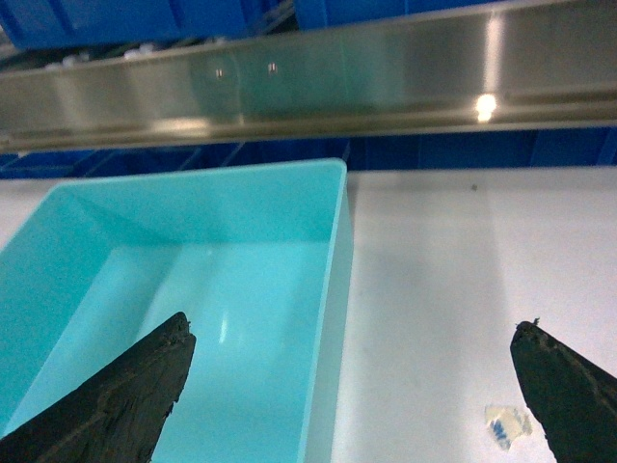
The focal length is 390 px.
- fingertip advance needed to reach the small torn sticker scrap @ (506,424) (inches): 3.6
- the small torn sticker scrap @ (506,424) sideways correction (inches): right: 4.8
